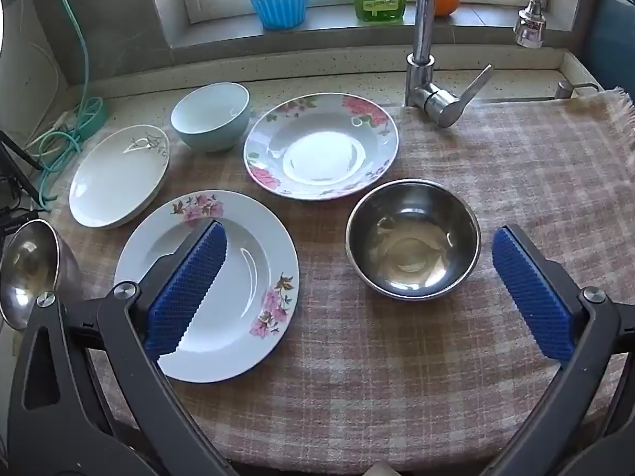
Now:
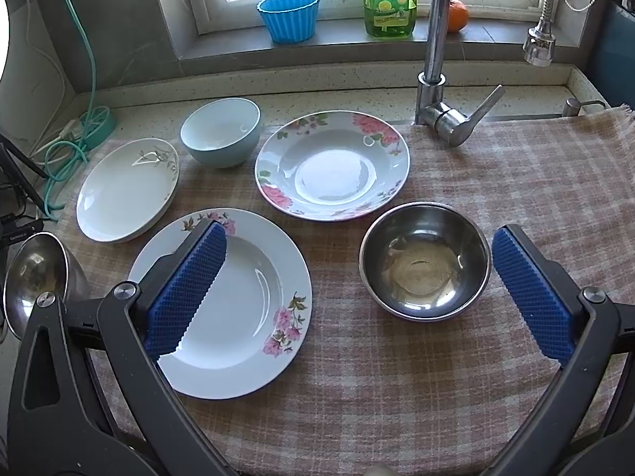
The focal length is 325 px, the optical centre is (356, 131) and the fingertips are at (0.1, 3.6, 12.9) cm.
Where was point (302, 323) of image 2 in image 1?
[289, 304]
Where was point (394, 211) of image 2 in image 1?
[380, 189]
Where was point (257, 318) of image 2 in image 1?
[244, 300]
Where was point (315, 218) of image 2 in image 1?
[302, 198]
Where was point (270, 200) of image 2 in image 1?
[259, 181]
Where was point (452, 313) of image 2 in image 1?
[441, 292]
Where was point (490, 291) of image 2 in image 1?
[482, 272]
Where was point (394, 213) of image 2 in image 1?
[380, 191]
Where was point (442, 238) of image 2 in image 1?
[430, 216]
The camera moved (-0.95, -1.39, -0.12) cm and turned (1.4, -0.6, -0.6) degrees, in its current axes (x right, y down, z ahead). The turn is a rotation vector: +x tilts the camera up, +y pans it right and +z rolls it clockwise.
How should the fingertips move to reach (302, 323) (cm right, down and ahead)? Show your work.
Match in image 1: (289, 304)
Lens distortion: too large to triangulate
Depth by eye ~ 23.6 cm
Right of the camera ~ -4.6 cm
Down from the camera ~ 16.2 cm
From the fingertips = (right, down, depth) - fingertips = (-4.6, 16.2, 23.6) - (0.1, 3.6, 12.9) = (-4.7, 12.6, 10.7) cm
Is that point where the fingertips would close? no
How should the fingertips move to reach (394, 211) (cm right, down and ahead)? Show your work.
Match in image 1: (380, 189)
Lens distortion: too large to triangulate
Depth by eye ~ 28.4 cm
Right of the camera ~ 3.4 cm
Down from the camera ~ 7.2 cm
From the fingertips = (right, down, depth) - fingertips = (3.4, 7.2, 28.4) - (0.1, 3.6, 12.9) = (3.3, 3.6, 15.5) cm
Is that point where the fingertips would close? no
